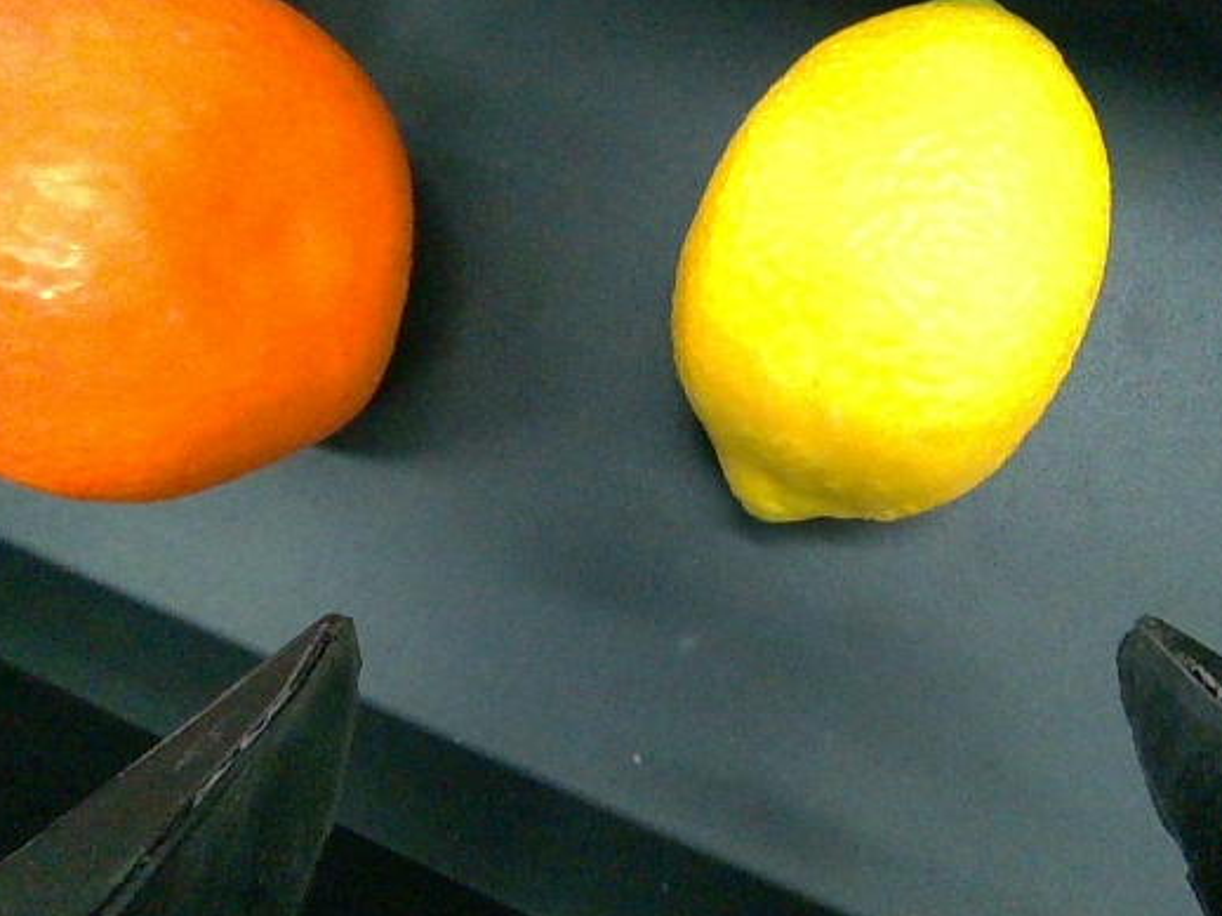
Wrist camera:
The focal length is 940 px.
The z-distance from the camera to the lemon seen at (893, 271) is 12.8 centimeters.
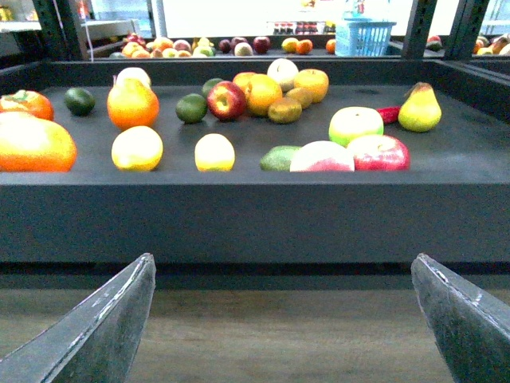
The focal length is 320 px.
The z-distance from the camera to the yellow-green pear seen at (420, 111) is 60.6 centimeters.
